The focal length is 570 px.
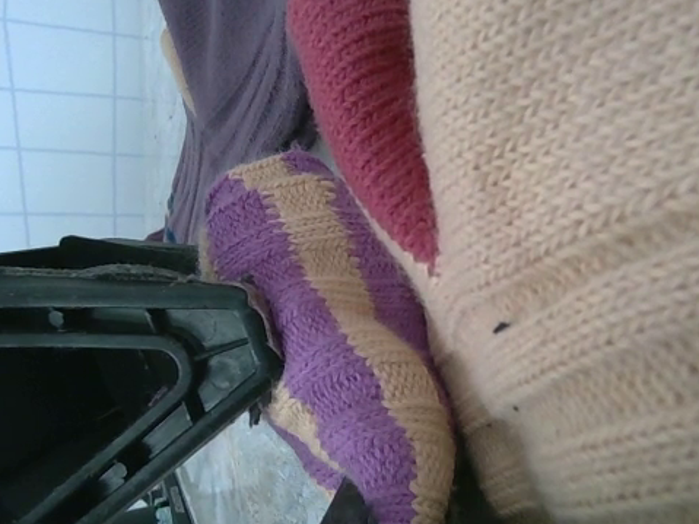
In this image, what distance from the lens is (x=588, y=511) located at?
0.068m

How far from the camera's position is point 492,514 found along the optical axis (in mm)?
69

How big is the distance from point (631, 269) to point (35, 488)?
116 mm

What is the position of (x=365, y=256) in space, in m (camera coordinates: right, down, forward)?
(0.003, -0.001, 0.099)

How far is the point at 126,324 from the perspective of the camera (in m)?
0.094

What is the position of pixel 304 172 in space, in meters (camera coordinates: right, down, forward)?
(-0.008, -0.016, 0.104)

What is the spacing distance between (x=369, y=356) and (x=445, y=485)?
0.021 metres

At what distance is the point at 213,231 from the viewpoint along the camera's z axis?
10.9 centimetres

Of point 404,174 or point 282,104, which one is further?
point 282,104

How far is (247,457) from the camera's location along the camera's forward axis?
247 millimetres

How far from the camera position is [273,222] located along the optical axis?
0.102m

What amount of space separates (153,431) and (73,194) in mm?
642

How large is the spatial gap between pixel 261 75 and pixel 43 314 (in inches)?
3.70

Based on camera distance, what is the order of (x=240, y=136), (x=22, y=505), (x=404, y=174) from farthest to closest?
1. (x=240, y=136)
2. (x=22, y=505)
3. (x=404, y=174)

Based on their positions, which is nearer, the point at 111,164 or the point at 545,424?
the point at 545,424

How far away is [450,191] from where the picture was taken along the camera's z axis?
0.248ft

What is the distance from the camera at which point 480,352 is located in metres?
0.079

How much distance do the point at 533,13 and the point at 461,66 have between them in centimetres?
1.0

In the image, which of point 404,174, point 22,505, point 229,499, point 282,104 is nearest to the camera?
point 404,174

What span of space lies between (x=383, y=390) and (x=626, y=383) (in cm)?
3.4

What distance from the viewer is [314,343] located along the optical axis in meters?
0.090

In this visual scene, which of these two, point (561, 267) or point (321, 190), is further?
point (321, 190)

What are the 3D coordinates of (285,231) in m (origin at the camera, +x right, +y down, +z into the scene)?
(-0.011, -0.005, 0.101)
